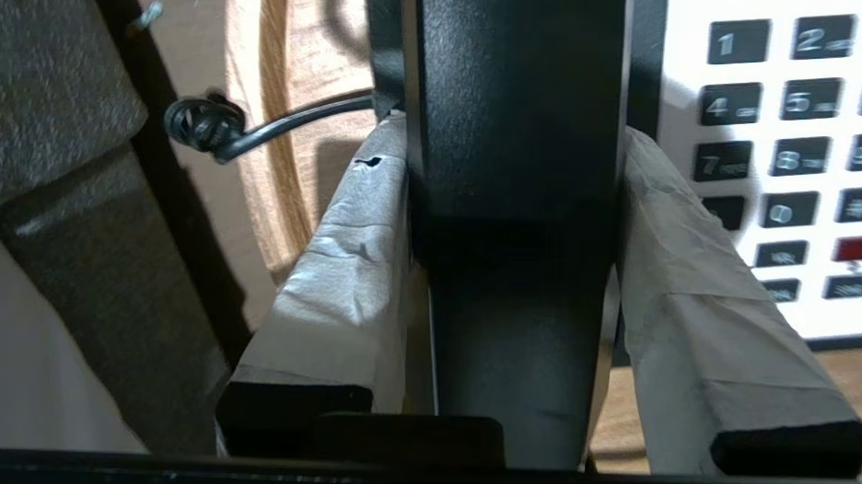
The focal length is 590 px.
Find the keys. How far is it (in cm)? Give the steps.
Location: (821, 104)
Opposite edges: (784, 100), (838, 98)
Size in pixels = sqrt((838 - 784)^2 + (100 - 98)^2) = 54 px
Actual size: about 1.4 cm
Distance from the camera = focal length * actual size / size in pixels = 590 * 1.4 / 54 = 15.3 cm
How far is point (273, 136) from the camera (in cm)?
18.5
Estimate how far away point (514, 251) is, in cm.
11.2
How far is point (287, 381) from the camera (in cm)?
7.4
